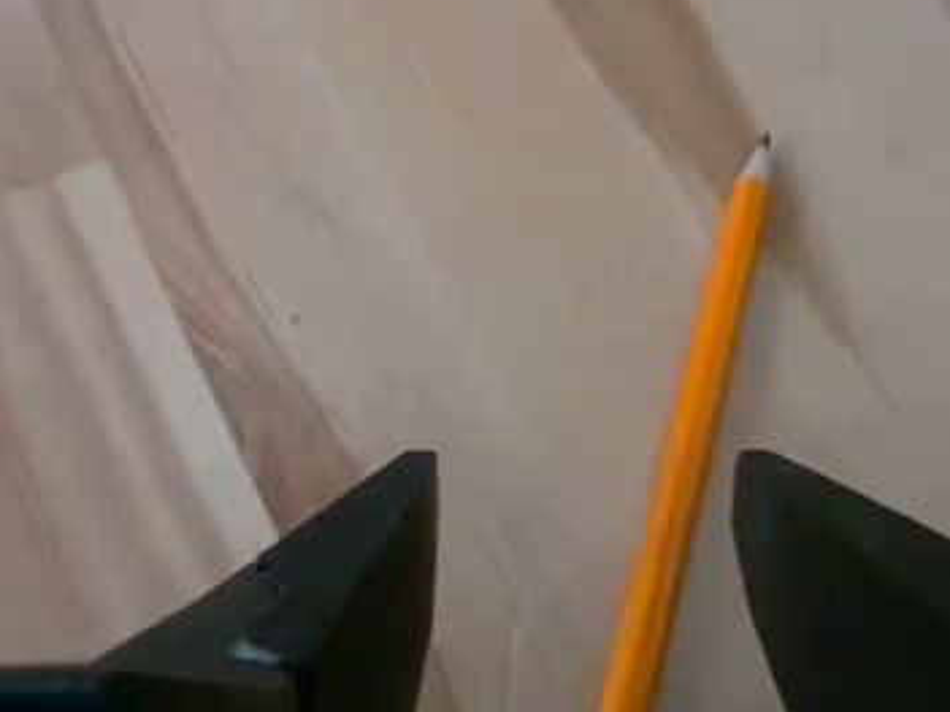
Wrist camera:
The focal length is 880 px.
Q1. My fingers vs the orange pencil at pixel (653, 596): how far apart, left to right? Round it.
A1. Measured sideways from the fingers, the position of the orange pencil at pixel (653, 596) is 1 cm right.

Q2. Is the orange pencil at pixel (653, 596) higher or lower than the gripper's aim point in the wrist camera, and by what distance? Round it.
A2. In the end effector frame, the vertical misalignment between the approach axis and the orange pencil at pixel (653, 596) is 3 cm down.

